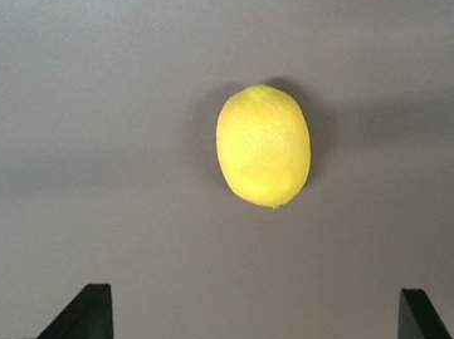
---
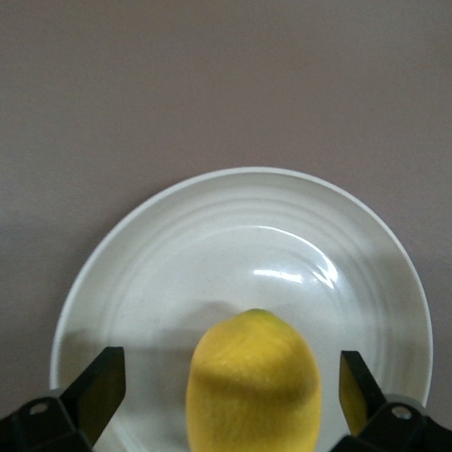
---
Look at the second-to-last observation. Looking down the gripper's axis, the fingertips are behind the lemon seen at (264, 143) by 14.5cm.
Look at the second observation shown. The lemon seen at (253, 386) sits 2.0cm from the gripper's fingertips.
